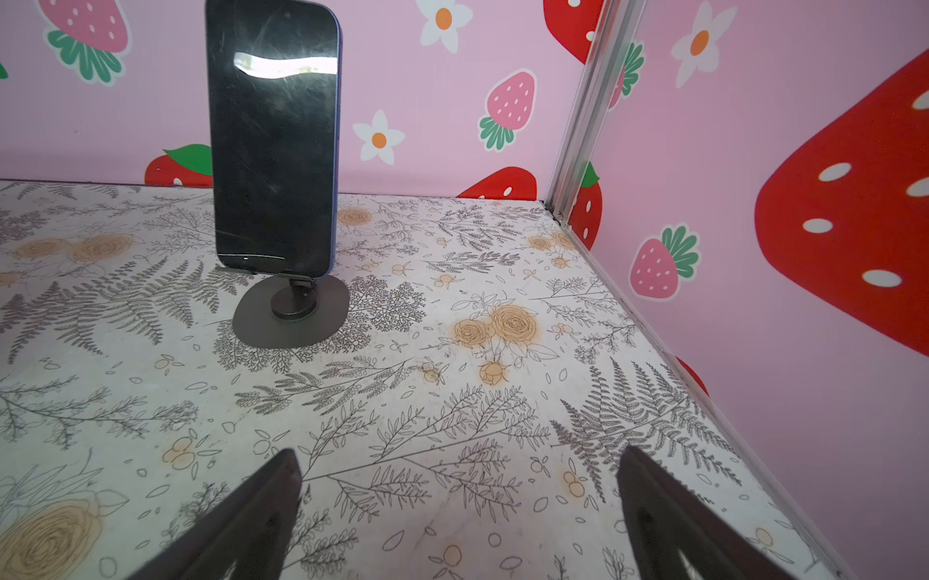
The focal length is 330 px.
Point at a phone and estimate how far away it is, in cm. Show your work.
Location: (272, 41)
Edge pixels: (211, 139), (338, 139)
Apparent size = 338 - 211 = 127 px
True size ≈ 7.3 cm
Distance from the camera = focal length × true size / apparent size = 330 × 7.3 / 127 = 19.0 cm
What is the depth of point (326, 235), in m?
0.210
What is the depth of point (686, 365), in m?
0.326
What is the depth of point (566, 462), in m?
0.200
